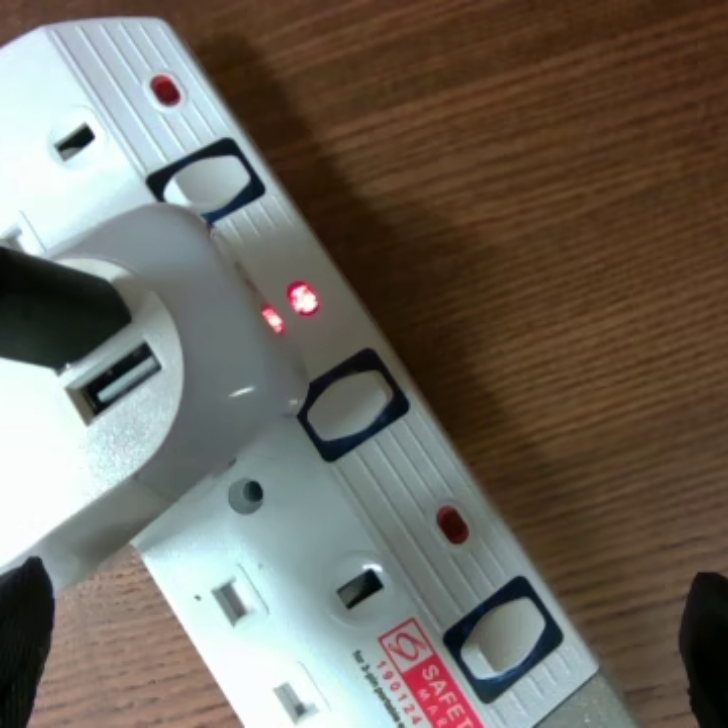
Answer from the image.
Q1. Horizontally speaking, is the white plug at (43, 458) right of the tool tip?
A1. nope

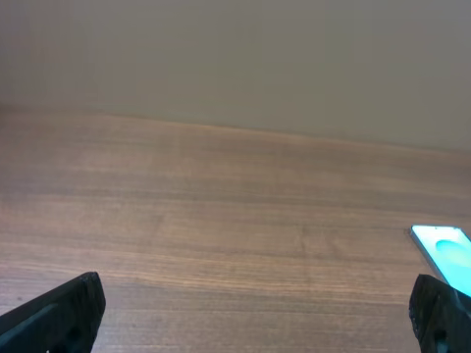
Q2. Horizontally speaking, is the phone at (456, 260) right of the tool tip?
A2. yep

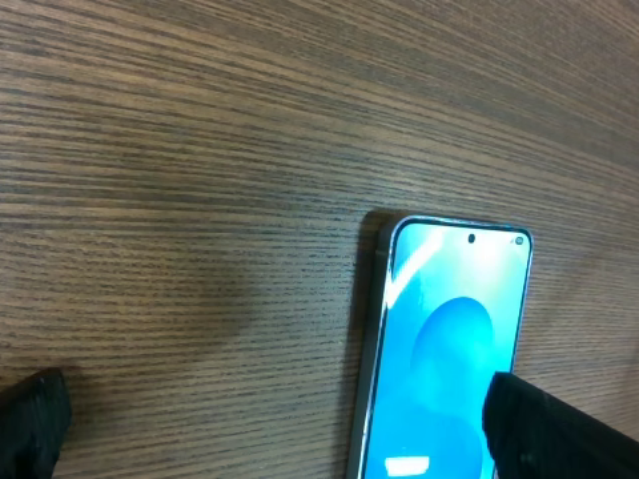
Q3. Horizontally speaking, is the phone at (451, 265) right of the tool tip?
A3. yep

